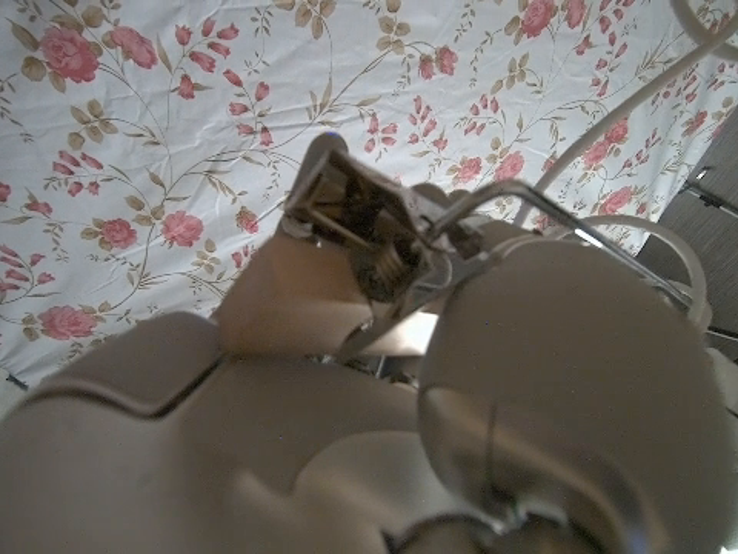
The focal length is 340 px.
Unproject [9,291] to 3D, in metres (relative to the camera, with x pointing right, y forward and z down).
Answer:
(-0.552, 0.515, 0.021)

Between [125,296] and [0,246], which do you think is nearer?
[0,246]

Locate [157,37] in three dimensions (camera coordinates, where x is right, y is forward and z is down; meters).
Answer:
(-0.235, 0.384, -0.245)

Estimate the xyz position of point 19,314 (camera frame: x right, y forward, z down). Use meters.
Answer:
(-0.571, 0.546, 0.058)

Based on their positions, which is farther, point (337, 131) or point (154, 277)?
point (154, 277)

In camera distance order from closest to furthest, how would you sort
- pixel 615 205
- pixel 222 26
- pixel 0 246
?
1. pixel 222 26
2. pixel 0 246
3. pixel 615 205

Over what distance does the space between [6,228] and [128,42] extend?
0.979ft

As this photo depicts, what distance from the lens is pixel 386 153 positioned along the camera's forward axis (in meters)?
0.57

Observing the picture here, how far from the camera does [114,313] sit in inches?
23.66

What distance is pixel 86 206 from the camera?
0.47 m

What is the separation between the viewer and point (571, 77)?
1.942 ft

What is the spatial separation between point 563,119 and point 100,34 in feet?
2.29

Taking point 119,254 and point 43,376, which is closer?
point 119,254

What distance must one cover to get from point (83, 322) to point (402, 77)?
65.4cm

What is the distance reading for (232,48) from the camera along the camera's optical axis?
0.41 metres

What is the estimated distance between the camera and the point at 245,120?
46.9 centimetres

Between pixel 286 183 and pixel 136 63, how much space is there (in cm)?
22.3

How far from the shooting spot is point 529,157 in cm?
67.5

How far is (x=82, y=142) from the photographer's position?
0.42m

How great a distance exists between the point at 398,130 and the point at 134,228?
430 mm

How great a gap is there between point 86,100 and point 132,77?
0.194 ft

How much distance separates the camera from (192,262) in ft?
1.91

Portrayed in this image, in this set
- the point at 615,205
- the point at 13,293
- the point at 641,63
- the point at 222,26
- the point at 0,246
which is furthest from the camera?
the point at 615,205
